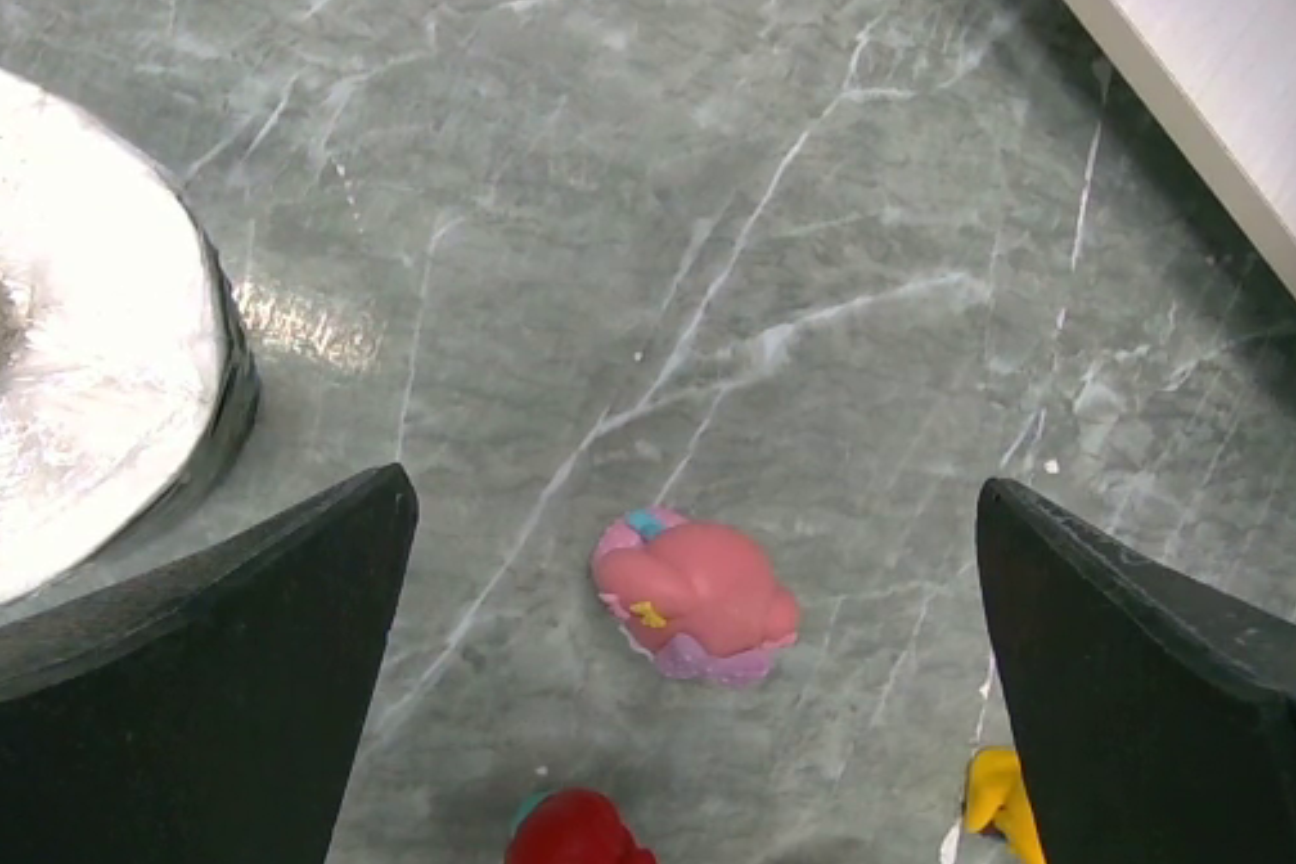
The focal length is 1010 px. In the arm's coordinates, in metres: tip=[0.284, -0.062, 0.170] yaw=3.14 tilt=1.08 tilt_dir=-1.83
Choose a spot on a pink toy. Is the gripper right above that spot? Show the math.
Pink toy: pixel (695, 595)
Where the gripper would land: (481, 503)
Gap right in the picture ≈ 0.044 m
Gap up in the picture ≈ -0.023 m
Picture right, in the arm's axes = (cos(yaw), sin(yaw)) = (cos(3.14), sin(3.14)) = (-1.000, 0.002)
Picture up, in the arm's axes = (-sin(yaw), cos(yaw)) = (-0.002, -1.000)
Move = gap right · picture right + gap up · picture up = 0.044 · (-1.000, 0.002) + (-0.023) · (-0.002, -1.000) = (-0.044, 0.023) m
Goal = tip + move = (0.284, -0.062) + (-0.044, 0.023) = (0.240, -0.039) m
Length of the move = √((-0.044)² + 0.023²) = 0.050 m
Lined up (within 0.02 m)? 0.050 ≥ 0.02, so no
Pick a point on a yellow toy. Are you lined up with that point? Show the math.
Yellow toy: pixel (999, 801)
Where the gripper would land: (481, 503)
Gap right in the picture ≈ 0.171 m
Gap up in the picture ≈ -0.097 m
Picture right, in the arm's axes = (cos(yaw), sin(yaw)) = (cos(3.14), sin(3.14)) = (-1.000, 0.002)
Picture up, in the arm's axes = (-sin(yaw), cos(yaw)) = (-0.002, -1.000)
Move = gap right · picture right + gap up · picture up = 0.171 · (-1.000, 0.002) + (-0.097) · (-0.002, -1.000) = (-0.171, 0.097) m
Goal = tip + move = (0.284, -0.062) + (-0.171, 0.097) = (0.113, 0.035) m
Length of the move = √((-0.171)² + 0.097²) = 0.197 m
Lined up (within 0.02 m)? 0.197 ≥ 0.02, so no
